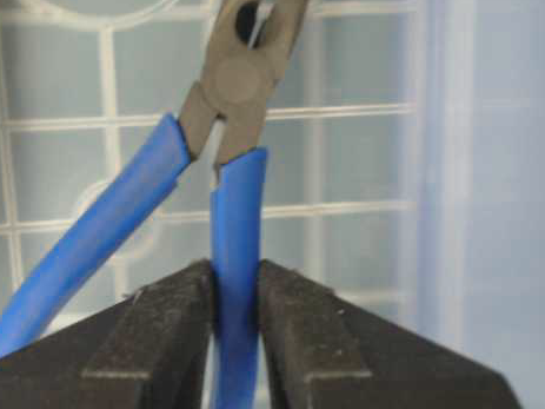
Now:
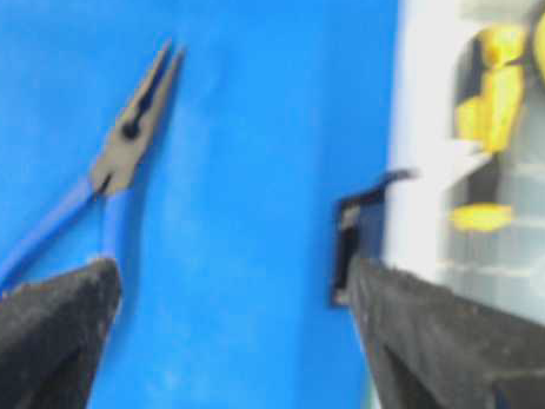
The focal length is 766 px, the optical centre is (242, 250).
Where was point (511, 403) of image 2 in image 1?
on the gripper
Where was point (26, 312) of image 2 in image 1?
on the gripper
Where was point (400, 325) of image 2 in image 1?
on the gripper
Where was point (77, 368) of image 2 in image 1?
on the gripper
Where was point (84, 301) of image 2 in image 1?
on the gripper
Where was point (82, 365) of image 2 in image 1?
on the gripper
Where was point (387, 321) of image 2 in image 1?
on the gripper
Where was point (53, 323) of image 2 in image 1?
on the gripper
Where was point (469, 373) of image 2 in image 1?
on the gripper
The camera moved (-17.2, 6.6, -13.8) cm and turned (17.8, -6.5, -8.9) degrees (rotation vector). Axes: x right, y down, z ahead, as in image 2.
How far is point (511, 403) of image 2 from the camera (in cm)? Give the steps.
Same point in image 1: it moves with the camera, so can't triangulate
Depth ≈ 8.5 cm
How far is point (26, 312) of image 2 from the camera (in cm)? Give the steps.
Same point in image 1: it moves with the camera, so can't triangulate
Depth ≈ 11.5 cm
